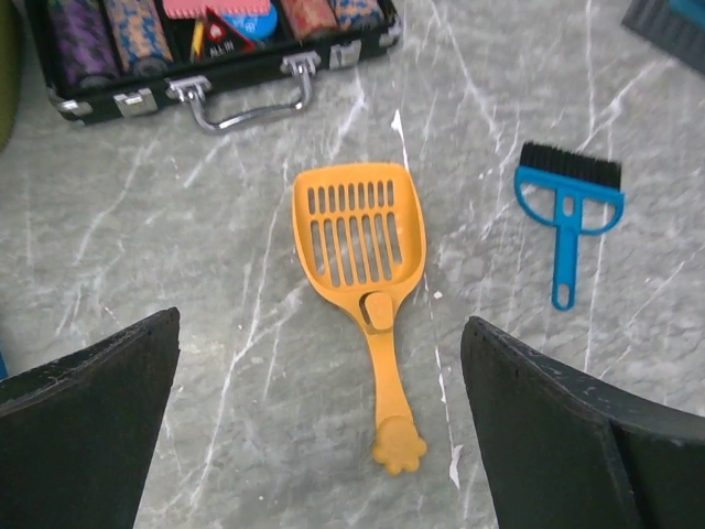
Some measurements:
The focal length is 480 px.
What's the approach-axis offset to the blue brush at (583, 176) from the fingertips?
0.269 metres
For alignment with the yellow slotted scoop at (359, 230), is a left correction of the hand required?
No
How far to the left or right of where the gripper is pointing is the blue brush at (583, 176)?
Right by 0.232 metres
